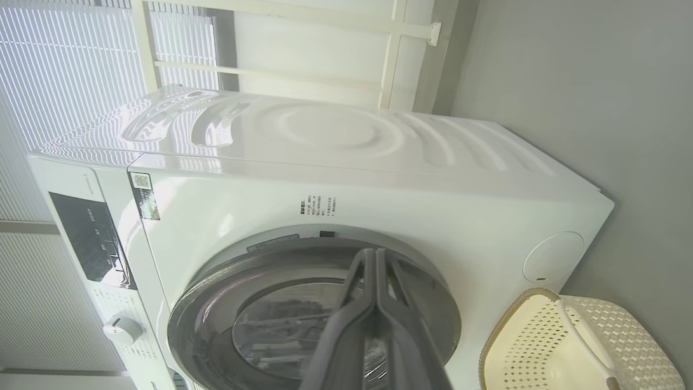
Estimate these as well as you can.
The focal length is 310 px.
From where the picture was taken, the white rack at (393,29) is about 119.3 cm away.
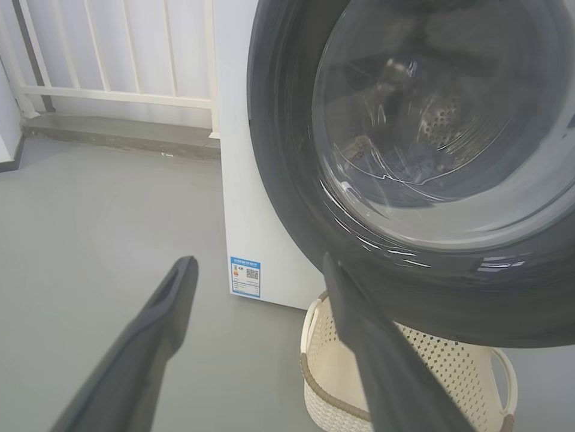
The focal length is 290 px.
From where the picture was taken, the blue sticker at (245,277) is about 64.0 cm away.
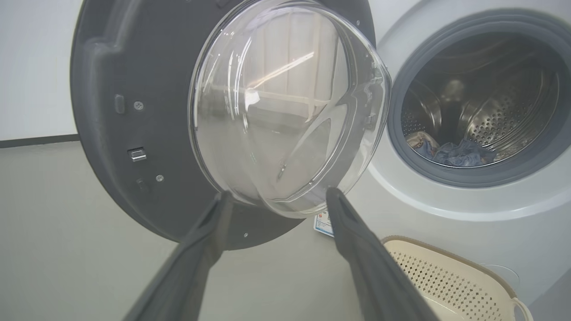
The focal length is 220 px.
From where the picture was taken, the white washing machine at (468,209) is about 49.5 cm away.
